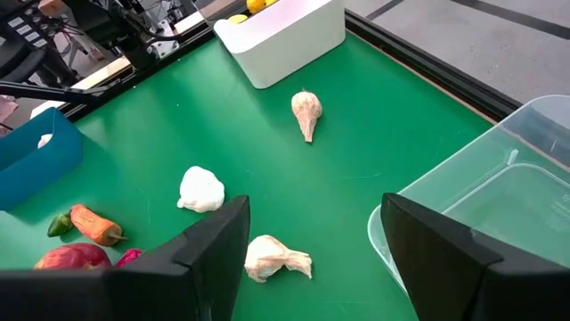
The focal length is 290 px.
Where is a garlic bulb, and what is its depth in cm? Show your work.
Location: (307, 108)
Opposite edges: (297, 120), (322, 109)
Span in the image = √((322 - 297)² + (120 - 109)²) = 27 px
Actual span ≈ 3.7 cm
Distance from the camera = focal length · actual span / span in the image = 290 · 3.7 / 27 = 39.7 cm
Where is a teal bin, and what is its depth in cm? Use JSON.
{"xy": [32, 165], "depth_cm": 50.8}
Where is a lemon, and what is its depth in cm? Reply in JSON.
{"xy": [236, 19], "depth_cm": 55.7}
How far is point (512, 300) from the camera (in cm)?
5.0
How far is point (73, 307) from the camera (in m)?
0.036
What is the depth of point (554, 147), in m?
0.259
